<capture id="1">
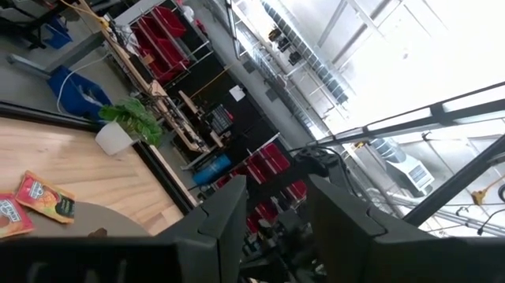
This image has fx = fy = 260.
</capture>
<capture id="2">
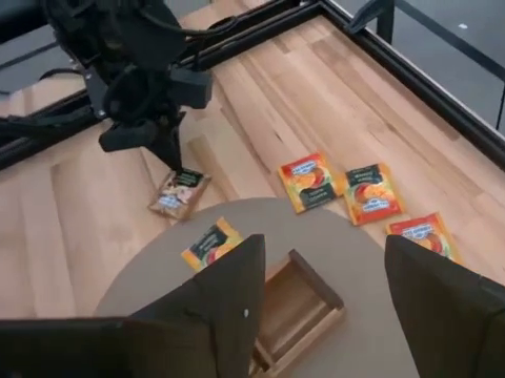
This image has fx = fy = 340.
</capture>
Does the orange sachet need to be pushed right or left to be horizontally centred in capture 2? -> Left
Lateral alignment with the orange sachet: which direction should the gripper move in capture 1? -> Left
